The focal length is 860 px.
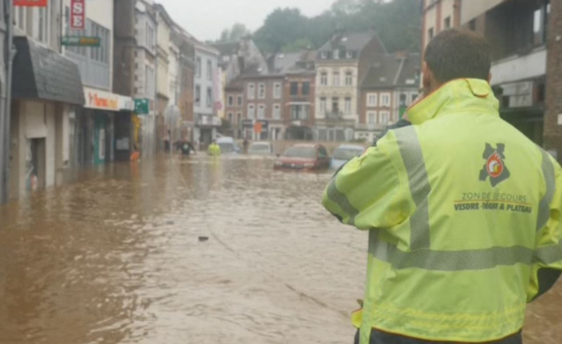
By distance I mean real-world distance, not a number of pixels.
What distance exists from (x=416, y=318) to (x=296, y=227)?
41.2 feet

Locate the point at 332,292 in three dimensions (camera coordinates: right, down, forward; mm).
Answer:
(547, 1273, 9188)

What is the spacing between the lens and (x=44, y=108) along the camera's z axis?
71.5ft

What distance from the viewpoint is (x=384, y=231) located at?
276 cm

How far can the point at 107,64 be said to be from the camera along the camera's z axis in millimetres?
34812

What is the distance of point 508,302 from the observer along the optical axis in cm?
270

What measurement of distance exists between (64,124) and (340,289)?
53.2 ft

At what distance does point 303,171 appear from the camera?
35.4 m

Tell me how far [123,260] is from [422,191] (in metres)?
8.71

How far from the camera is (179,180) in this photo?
27.6 meters

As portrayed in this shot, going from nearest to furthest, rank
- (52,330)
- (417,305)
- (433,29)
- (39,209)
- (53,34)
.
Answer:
(417,305)
(52,330)
(39,209)
(53,34)
(433,29)

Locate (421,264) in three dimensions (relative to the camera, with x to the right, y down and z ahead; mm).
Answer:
(429, 284, 2650)

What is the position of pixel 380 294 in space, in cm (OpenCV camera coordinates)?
(31, 38, 270)

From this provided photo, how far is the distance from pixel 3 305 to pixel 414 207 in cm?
644

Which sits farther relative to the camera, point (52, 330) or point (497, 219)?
point (52, 330)

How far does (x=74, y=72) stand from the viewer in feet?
75.8

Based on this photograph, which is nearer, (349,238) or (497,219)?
(497,219)

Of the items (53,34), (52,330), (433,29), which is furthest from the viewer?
(433,29)

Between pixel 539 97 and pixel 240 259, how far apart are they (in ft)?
36.3

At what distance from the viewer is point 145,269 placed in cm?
1036

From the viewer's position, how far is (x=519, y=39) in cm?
2220

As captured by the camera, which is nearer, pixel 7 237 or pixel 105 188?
pixel 7 237

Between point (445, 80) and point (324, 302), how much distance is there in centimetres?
601
